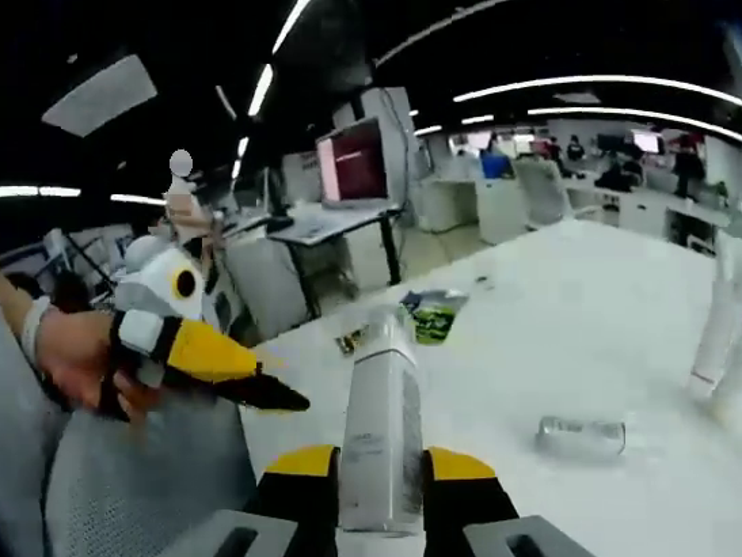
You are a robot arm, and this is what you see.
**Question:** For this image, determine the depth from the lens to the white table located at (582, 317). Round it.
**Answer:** 36 centimetres

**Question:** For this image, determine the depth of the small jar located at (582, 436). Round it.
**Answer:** 18 centimetres

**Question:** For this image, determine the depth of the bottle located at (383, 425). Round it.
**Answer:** 10 centimetres

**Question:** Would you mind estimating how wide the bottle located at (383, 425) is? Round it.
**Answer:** 3 centimetres

